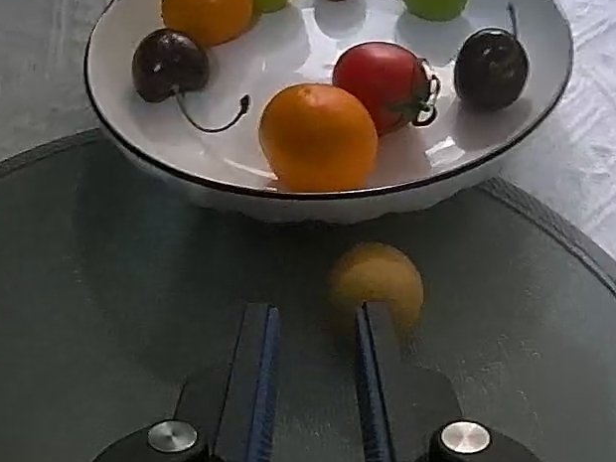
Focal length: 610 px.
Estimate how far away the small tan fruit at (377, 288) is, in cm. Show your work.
True span ≈ 2.5 cm
Edge pixels: (327, 279), (423, 297)
Span in the image = √((423 - 327)² + (297 - 279)²) = 98 px
Distance = focal length · true span / span in the image = 610 · 2.5 / 98 = 15.6 cm
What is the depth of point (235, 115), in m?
0.221
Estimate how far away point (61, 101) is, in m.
0.246
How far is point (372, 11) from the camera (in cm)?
26.1
